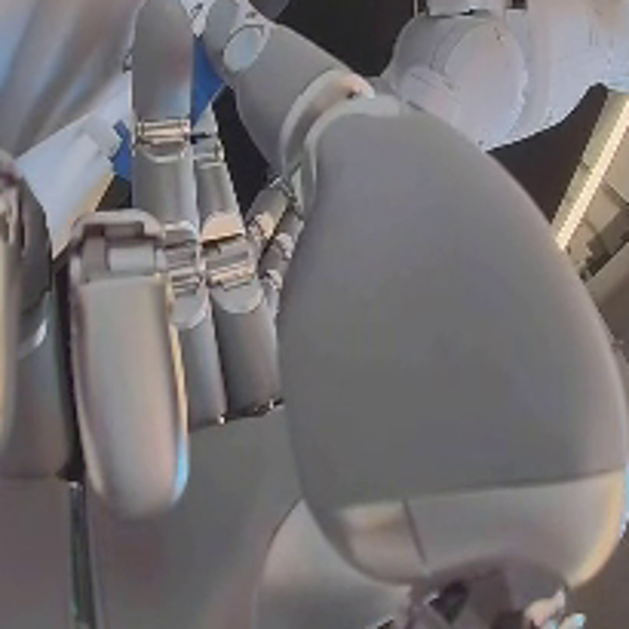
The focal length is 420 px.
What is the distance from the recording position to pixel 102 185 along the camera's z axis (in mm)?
271

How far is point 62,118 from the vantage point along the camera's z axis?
0.360ft

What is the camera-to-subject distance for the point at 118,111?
18.3 centimetres

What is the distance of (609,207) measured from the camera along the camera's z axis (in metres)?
2.869

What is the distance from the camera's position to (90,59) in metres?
0.101

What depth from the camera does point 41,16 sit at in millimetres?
71

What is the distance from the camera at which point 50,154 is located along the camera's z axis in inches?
5.54

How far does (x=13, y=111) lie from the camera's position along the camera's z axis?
85mm

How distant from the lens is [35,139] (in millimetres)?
101
